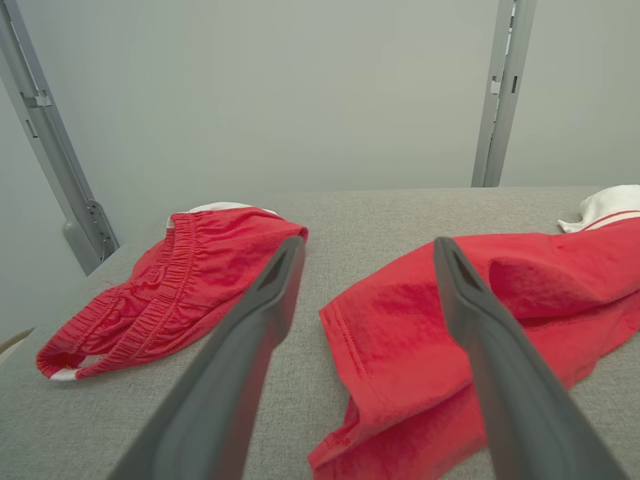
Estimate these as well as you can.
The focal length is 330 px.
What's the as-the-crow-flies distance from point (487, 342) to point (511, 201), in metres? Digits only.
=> 0.430
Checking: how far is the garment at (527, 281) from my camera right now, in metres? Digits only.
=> 0.206
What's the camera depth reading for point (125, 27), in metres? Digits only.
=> 0.663
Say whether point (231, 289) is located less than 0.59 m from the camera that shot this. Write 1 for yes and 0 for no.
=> 1
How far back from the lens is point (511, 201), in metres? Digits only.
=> 0.425
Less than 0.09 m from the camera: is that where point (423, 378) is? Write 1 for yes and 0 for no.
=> 0
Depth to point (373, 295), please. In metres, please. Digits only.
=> 0.232
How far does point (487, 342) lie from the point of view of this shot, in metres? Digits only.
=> 0.069
